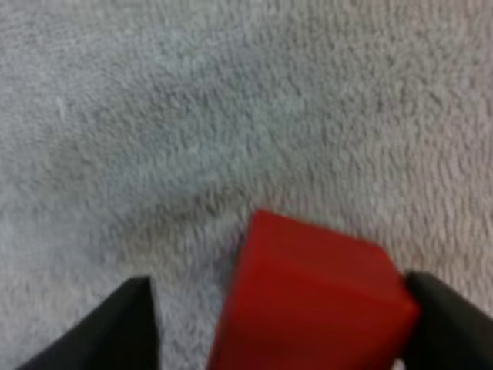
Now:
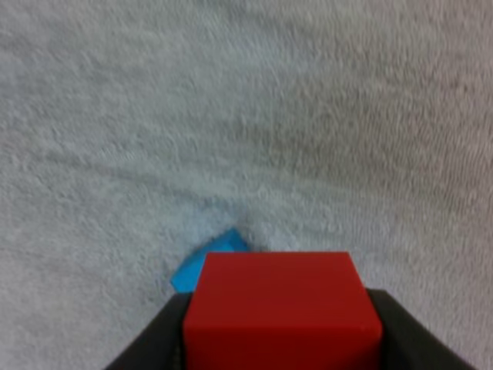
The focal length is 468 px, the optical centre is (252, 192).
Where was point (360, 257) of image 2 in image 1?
out of view
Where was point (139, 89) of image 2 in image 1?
out of view
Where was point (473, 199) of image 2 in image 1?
out of view
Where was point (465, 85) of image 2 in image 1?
out of view
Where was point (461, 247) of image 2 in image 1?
out of view
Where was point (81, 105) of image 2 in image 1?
out of view
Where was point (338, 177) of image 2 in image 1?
out of view
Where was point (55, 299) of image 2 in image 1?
out of view
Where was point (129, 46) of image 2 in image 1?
out of view
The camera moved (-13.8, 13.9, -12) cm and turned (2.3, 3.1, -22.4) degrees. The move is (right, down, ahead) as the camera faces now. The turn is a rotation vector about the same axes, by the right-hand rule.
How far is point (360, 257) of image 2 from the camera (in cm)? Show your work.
Same point in image 1: out of view, so can't triangulate
Depth ≈ 29.2 cm
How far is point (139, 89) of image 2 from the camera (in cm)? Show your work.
Same point in image 1: out of view, so can't triangulate
Depth ≈ 27.6 cm
